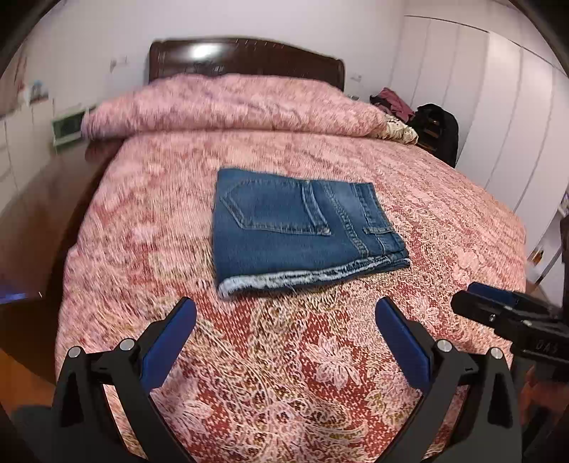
Depth comparison of the dark wooden headboard at 245,57 and point 204,95: the farther is the dark wooden headboard at 245,57.
The camera's distance to the chair at 437,131 comes out to 160.8 cm.
The straight-line distance between the dark wooden headboard at 245,57 and the chair at 437,131 is 193.2 cm.
Point 253,284 lies at roughly 20.6 cm from the camera.
Taking depth into account, point 402,396 and the rolled pink quilt at 231,110 are 88.1 cm apart.
The camera sees the rolled pink quilt at 231,110 at a depth of 69.3 cm.
The range from the camera to point 350,171 is 55.1 cm.
